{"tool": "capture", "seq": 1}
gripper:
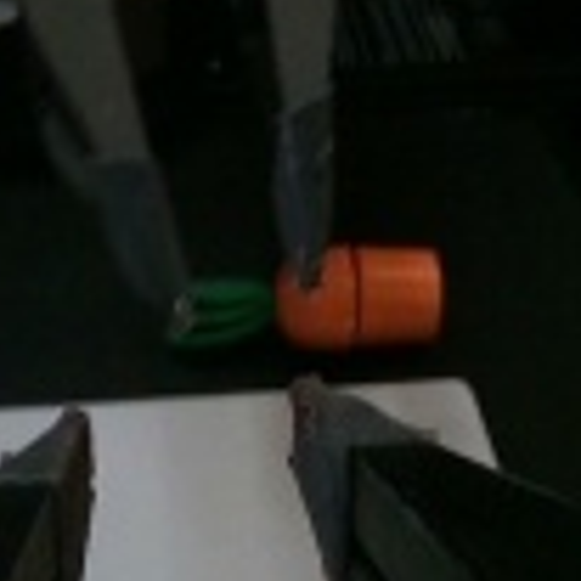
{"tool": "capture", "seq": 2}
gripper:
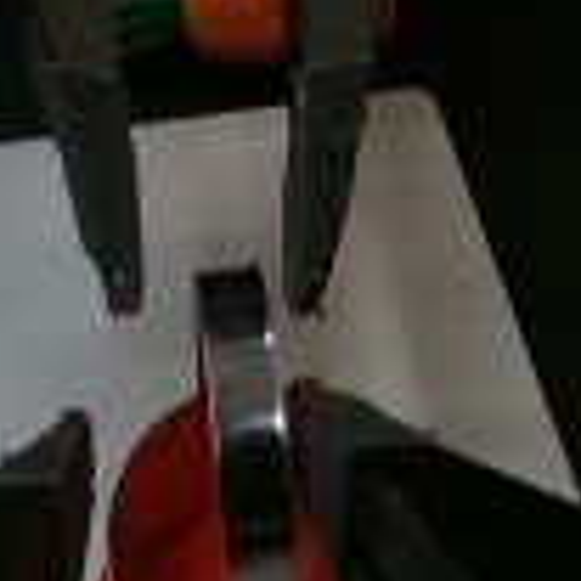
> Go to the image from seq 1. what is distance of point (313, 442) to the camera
13.5 cm
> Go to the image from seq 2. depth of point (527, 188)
27.8 cm
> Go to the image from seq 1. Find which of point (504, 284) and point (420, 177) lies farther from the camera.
point (420, 177)
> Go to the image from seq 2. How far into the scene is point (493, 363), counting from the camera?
23.6 cm
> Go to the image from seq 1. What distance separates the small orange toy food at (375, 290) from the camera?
40.7 cm
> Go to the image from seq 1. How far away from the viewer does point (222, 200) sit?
50.4 cm
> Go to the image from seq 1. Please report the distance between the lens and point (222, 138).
55.2 cm
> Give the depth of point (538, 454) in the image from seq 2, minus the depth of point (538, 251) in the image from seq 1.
-25.2 cm
